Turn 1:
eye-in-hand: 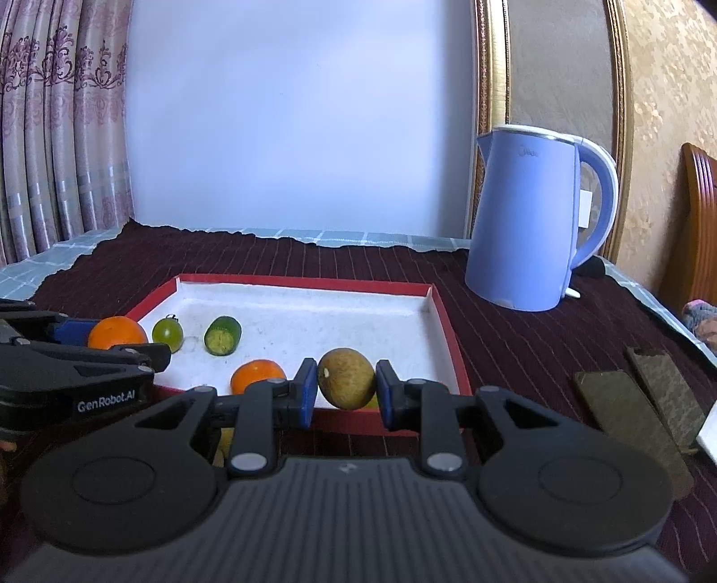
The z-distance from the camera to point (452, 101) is 735 millimeters.
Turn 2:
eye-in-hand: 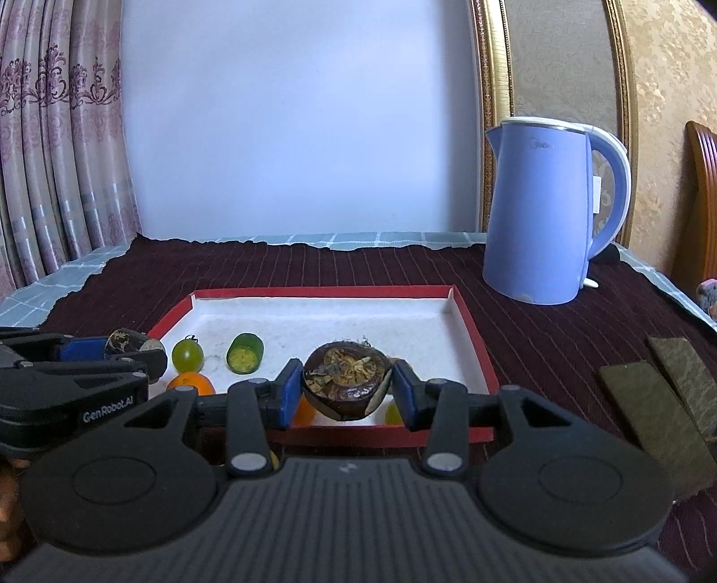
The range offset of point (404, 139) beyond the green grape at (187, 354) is 514 millimeters.
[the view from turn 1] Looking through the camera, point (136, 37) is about 826 millimeters away.
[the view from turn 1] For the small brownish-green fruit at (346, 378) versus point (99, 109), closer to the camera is the small brownish-green fruit at (346, 378).
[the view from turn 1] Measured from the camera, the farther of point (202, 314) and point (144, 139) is point (144, 139).
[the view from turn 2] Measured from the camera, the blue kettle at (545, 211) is 350 millimeters away.
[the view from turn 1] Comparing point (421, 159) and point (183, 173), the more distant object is point (183, 173).
